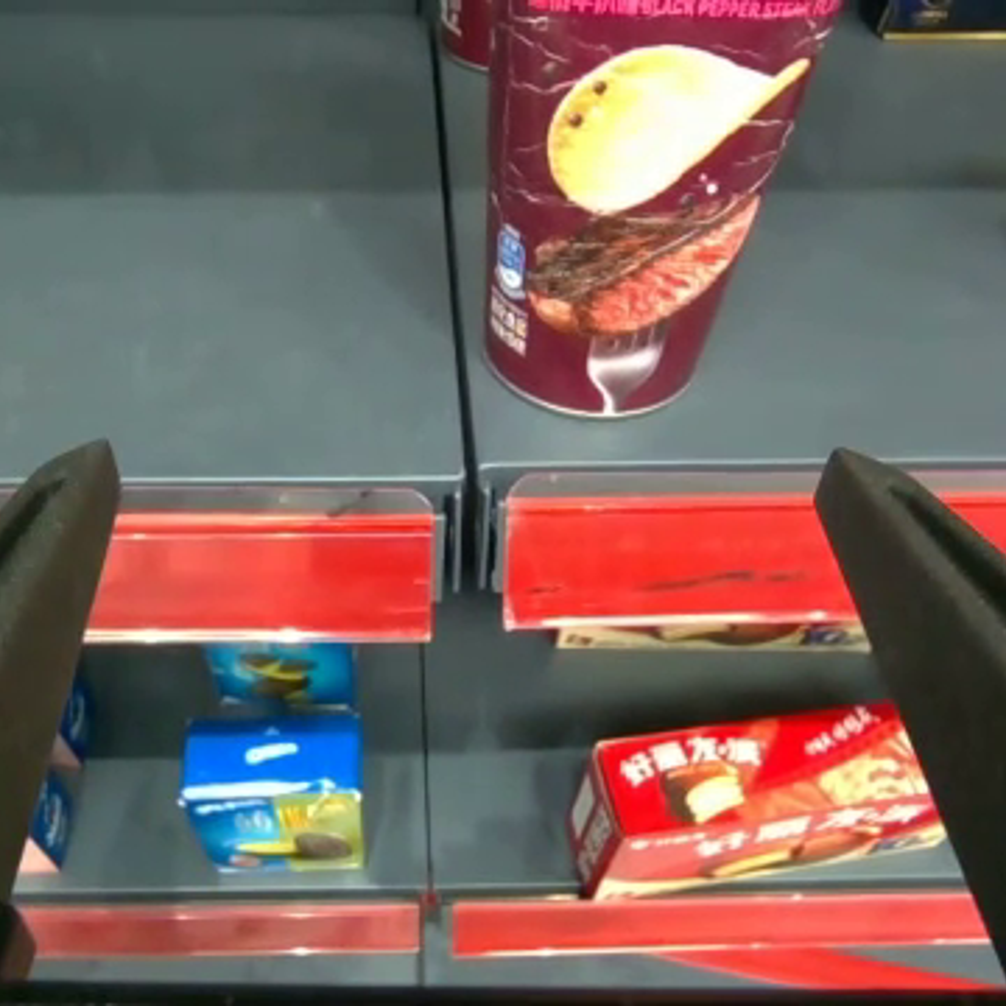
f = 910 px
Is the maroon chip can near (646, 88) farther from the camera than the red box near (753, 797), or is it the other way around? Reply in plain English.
The red box, it's more distant.
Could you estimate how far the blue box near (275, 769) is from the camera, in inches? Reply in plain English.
Somewhere near 18.1 inches.
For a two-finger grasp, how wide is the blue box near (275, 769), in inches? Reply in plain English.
Something like 3.5 inches.
